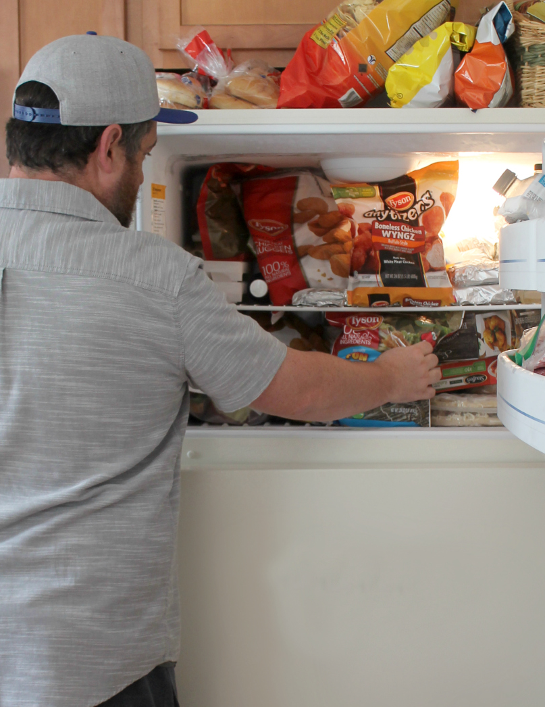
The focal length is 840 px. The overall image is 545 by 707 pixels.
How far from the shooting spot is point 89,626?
999 mm

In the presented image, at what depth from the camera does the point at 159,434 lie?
1071mm

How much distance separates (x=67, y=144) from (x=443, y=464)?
76cm

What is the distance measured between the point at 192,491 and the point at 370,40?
30.9 inches

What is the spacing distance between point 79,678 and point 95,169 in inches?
25.1

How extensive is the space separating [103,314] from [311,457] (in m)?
0.52

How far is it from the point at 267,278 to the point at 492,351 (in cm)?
45

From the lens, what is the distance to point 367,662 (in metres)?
1.31

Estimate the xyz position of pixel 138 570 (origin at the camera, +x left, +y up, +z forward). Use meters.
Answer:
(0.17, -0.27, 1.04)

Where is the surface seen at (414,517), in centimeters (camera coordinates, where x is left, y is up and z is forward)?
(-22, -26, 131)

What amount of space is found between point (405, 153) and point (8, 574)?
1.00m

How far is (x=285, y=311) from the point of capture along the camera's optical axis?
166 centimetres

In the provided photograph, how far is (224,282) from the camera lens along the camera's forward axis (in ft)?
5.19

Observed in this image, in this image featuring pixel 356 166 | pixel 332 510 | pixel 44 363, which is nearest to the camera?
pixel 44 363

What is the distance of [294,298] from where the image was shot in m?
1.55

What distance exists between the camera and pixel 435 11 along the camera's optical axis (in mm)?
1372

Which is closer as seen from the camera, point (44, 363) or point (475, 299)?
point (44, 363)

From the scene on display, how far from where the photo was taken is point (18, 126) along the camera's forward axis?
1086 millimetres

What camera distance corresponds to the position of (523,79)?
53.8 inches

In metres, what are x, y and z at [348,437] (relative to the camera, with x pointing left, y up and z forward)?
(-0.12, -0.14, 1.37)

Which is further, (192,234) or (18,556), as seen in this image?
(192,234)

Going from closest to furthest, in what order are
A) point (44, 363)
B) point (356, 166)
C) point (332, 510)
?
1. point (44, 363)
2. point (332, 510)
3. point (356, 166)

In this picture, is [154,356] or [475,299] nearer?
[154,356]
